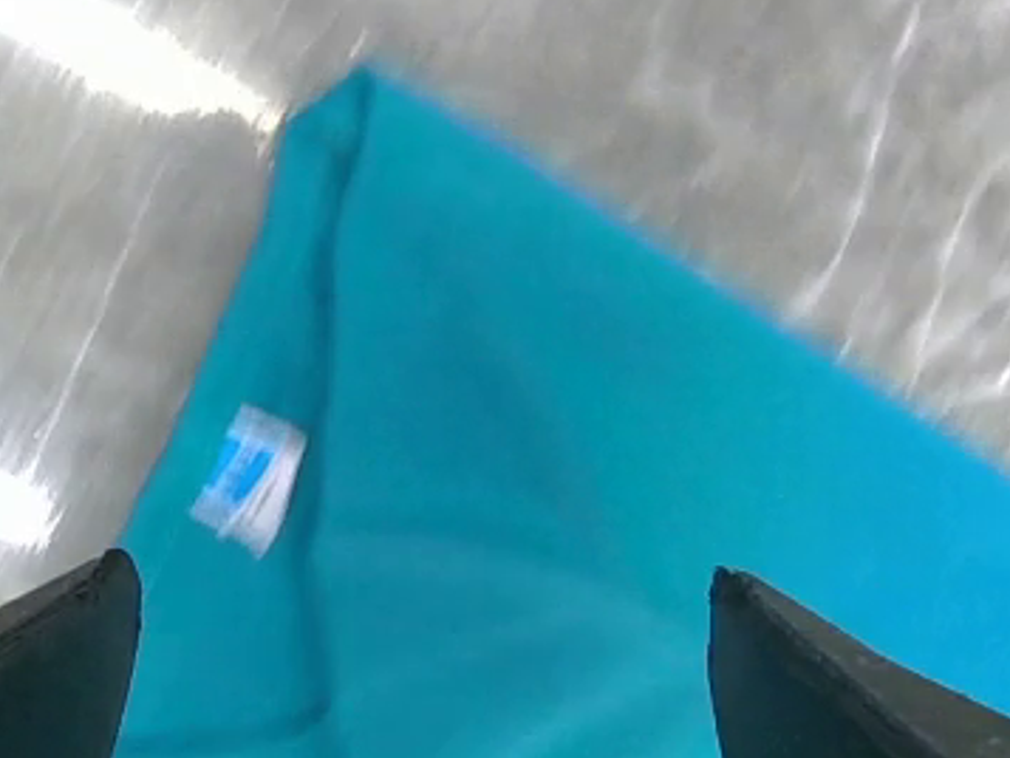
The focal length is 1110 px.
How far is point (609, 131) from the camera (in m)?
0.27
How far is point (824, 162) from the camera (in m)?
0.29
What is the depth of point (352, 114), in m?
0.26
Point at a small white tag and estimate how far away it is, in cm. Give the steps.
Pixel: (244, 502)
Endpoints: (228, 536), (281, 421)
Apparent size = √((281 − 228)² + (536 − 421)²) = 127 px
Actual size ≈ 3.2 cm
Distance from the camera = focal length × actual size / apparent size = 1110 × 3.2 / 127 = 28.0 cm
